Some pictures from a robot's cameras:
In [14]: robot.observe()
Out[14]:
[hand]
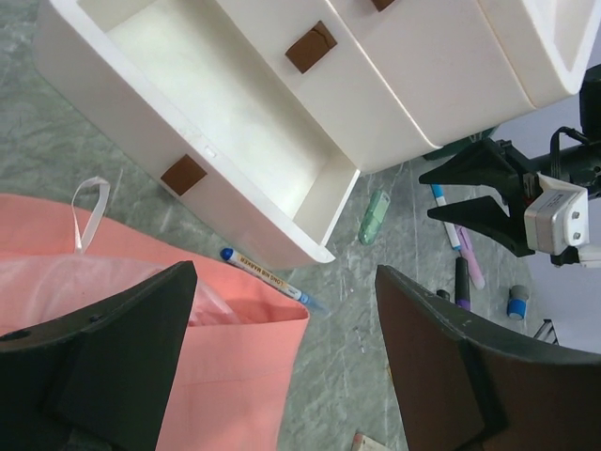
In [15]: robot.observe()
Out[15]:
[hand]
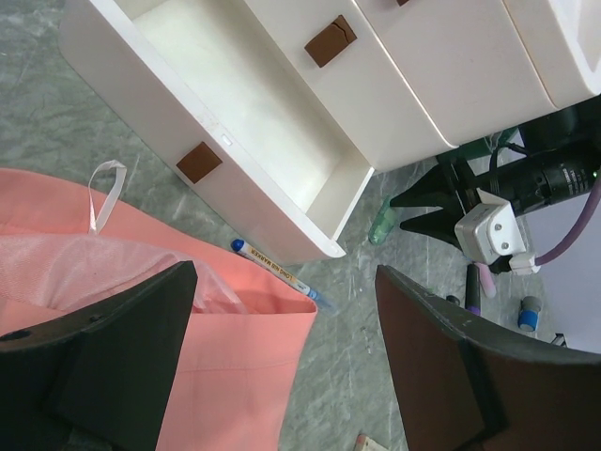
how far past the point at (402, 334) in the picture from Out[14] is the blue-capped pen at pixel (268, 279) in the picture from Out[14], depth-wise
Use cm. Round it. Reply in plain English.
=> About 23 cm further away.
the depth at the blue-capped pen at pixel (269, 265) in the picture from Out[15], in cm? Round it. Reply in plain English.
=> Approximately 34 cm.
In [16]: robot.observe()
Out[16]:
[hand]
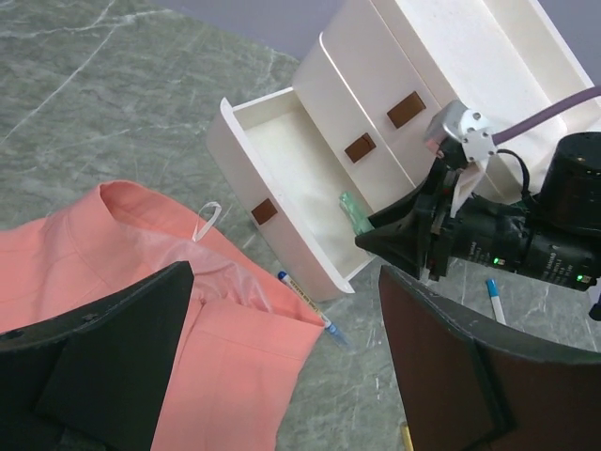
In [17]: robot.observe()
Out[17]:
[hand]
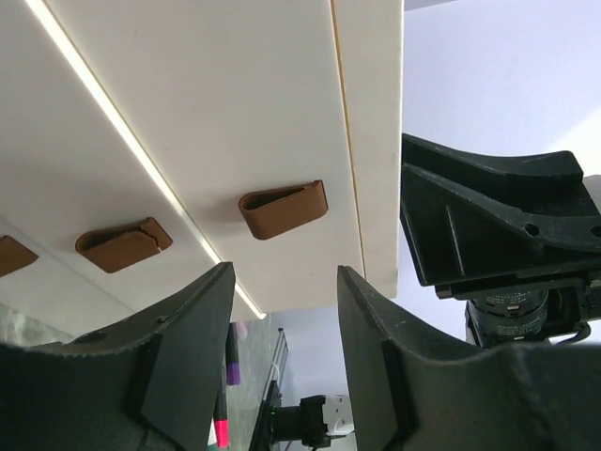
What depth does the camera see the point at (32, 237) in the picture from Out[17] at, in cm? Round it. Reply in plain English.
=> Somewhere near 17 cm.
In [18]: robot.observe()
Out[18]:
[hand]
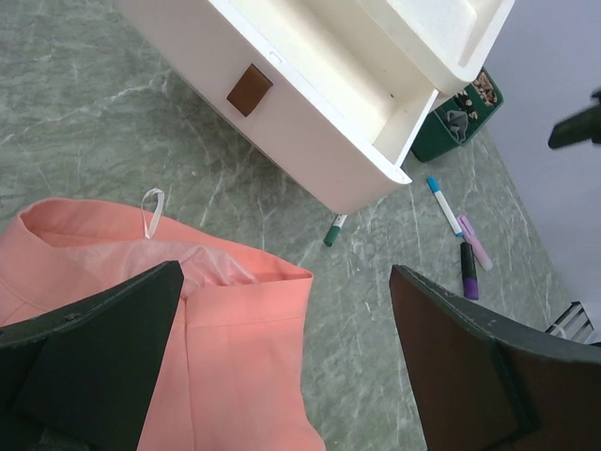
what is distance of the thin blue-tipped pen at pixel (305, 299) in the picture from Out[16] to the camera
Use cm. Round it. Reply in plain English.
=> Estimated at 46 cm.
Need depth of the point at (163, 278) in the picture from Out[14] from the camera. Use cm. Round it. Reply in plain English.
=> Somewhere near 12 cm.
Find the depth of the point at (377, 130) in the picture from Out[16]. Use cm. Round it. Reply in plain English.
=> It's about 41 cm away.
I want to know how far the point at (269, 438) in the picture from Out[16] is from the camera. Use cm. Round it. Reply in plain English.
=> The point at (269, 438) in the picture from Out[16] sits about 39 cm away.
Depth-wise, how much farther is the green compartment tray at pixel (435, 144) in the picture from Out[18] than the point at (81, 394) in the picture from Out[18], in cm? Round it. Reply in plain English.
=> About 57 cm.
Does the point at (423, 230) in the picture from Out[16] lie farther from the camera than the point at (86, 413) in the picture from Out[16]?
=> Yes
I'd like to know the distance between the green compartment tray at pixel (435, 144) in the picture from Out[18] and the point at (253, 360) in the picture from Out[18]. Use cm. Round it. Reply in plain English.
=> They're about 50 cm apart.
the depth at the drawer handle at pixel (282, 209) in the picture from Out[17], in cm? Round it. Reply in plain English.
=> 16 cm from the camera.
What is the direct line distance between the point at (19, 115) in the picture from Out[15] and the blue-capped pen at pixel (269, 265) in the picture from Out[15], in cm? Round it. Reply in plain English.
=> About 22 cm apart.
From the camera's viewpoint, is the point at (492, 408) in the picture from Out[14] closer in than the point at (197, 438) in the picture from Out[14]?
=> Yes
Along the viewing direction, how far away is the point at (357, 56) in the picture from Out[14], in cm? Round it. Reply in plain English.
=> That's 27 cm.
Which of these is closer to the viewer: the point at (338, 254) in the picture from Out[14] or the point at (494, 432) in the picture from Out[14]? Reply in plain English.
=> Closer: the point at (494, 432) in the picture from Out[14]
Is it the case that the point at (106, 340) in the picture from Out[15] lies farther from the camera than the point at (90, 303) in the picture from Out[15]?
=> No
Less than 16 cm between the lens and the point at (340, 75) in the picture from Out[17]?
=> Yes
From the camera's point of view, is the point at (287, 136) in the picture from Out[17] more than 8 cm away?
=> Yes
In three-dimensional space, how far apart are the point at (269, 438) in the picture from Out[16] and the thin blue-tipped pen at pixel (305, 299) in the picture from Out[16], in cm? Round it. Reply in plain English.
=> That's roughly 16 cm.
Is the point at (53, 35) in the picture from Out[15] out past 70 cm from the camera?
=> No
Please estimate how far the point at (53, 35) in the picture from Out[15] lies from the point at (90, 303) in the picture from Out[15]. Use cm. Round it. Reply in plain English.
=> 20 cm or so.
